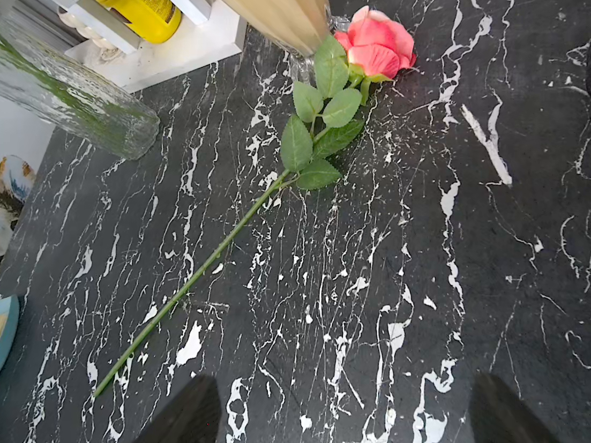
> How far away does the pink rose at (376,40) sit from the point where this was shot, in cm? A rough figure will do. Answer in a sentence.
The pink rose at (376,40) has a depth from the camera of 33 cm.
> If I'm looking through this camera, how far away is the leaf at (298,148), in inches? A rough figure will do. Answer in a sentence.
In this image, the depth of the leaf at (298,148) is roughly 14 in.
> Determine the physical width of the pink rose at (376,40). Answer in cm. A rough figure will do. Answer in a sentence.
Measured across, the pink rose at (376,40) comes to 6 cm.
